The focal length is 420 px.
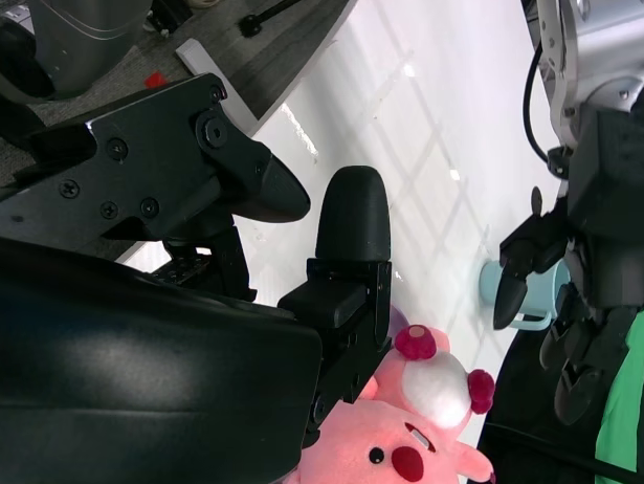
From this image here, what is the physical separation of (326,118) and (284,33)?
115.3 cm

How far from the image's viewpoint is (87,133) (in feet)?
0.235

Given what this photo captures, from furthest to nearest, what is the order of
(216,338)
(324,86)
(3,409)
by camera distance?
(324,86) → (216,338) → (3,409)

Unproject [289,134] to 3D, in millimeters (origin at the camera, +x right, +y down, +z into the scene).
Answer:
(-27, -88, 341)

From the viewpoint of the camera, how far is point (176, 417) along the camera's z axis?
2.39 inches

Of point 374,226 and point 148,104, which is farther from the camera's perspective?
point 374,226

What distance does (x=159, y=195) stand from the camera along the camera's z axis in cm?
8.3

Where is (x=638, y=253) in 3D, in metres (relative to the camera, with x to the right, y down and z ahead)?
(0.192, 0.007, 0.244)

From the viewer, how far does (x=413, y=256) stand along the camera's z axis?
468 millimetres

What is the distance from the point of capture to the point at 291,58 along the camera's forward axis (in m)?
1.379

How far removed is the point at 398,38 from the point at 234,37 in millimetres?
932

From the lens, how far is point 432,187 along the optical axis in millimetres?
499

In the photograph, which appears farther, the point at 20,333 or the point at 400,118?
the point at 400,118

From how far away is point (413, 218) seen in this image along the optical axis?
0.469m

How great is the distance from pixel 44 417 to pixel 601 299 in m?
0.292

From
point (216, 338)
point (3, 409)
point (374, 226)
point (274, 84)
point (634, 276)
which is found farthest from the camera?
point (274, 84)

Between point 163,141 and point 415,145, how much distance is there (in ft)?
1.388

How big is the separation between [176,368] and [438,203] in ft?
1.577

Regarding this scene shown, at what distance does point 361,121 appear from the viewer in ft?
1.331

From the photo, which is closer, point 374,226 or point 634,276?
point 374,226

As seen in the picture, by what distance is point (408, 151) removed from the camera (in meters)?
0.462

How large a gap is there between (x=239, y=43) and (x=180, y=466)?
1349 mm

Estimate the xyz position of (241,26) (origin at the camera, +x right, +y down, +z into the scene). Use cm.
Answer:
(-24.1, -64.5, 123.6)
